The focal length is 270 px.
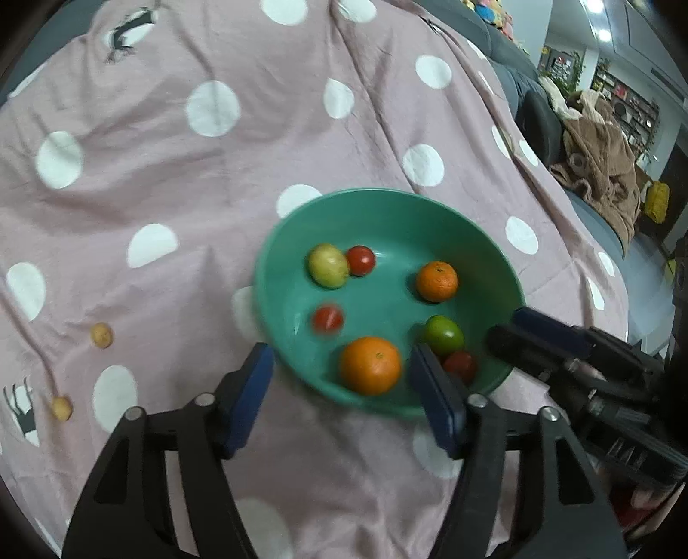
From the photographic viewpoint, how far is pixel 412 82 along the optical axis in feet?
1.08

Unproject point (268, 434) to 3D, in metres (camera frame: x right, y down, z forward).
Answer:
(-0.054, 0.109, 0.160)

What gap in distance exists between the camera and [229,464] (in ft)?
0.49

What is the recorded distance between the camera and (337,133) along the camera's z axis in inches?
14.13

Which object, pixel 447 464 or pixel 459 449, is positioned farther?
pixel 447 464

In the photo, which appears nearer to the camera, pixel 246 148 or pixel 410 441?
pixel 410 441

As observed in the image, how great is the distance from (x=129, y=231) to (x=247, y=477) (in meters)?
0.29

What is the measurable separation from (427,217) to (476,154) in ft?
0.73

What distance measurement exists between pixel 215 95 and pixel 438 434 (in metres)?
0.35

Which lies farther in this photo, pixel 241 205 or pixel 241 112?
pixel 241 205

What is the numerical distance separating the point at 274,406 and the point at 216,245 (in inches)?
6.63

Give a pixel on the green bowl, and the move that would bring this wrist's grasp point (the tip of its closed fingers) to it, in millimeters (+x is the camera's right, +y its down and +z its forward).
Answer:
(275, 257), offset (-51, -52, 61)

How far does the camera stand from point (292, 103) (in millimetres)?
295

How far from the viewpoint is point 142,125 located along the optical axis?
7.21 inches

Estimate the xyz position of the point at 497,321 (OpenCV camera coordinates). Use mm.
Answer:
(131, 34, 197)

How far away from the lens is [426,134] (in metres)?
0.35

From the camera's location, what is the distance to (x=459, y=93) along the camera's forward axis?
33.6 cm

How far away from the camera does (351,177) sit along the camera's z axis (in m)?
0.37
